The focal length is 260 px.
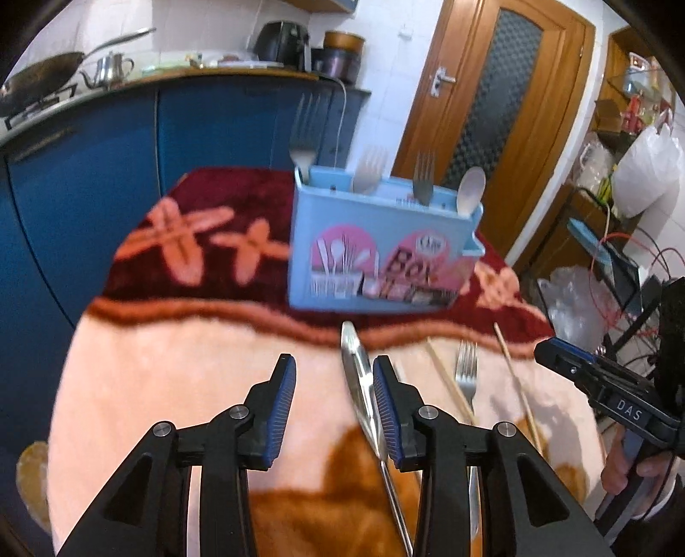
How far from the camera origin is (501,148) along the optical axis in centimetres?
104.9

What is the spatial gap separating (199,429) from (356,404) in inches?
5.14

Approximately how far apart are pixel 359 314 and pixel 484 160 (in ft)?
4.559

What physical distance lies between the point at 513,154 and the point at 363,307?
1.426 meters

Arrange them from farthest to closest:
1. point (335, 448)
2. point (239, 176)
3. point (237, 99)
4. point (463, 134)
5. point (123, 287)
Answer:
1. point (463, 134)
2. point (237, 99)
3. point (239, 176)
4. point (123, 287)
5. point (335, 448)

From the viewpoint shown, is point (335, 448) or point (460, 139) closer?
point (335, 448)

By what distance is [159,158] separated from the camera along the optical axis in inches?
18.87

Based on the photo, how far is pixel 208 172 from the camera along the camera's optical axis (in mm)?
397

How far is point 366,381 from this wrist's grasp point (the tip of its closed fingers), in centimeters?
7.1

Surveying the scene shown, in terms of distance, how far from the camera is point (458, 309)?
0.282 metres

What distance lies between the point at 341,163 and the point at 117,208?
1310 mm

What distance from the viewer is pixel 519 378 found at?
225 mm

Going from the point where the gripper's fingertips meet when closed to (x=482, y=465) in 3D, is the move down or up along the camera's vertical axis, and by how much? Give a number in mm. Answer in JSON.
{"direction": "down", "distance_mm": 21}

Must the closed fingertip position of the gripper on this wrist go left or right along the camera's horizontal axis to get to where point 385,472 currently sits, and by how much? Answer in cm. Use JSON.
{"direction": "right", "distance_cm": 3.3}

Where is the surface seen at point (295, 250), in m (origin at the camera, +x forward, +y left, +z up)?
(0.205, 0.033, 0.033)

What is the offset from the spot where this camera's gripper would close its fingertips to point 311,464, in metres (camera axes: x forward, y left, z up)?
(0.014, 0.016, -0.075)

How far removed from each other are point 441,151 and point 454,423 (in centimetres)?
147.7

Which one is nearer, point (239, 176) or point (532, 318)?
point (532, 318)

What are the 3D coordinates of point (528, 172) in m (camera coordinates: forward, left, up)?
(1.050, -1.039, 0.657)

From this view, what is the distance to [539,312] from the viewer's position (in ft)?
1.053

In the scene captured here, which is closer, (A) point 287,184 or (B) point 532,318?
(B) point 532,318

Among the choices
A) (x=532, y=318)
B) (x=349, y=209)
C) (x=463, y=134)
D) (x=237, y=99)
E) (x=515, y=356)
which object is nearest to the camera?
(x=349, y=209)

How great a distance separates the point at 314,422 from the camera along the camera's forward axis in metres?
0.166

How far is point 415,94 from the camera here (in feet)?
3.583

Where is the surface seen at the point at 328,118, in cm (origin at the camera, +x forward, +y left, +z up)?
(105.0, 4.2, 82.4)

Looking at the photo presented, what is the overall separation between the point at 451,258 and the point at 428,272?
26 mm

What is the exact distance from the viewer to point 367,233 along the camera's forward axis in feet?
0.633
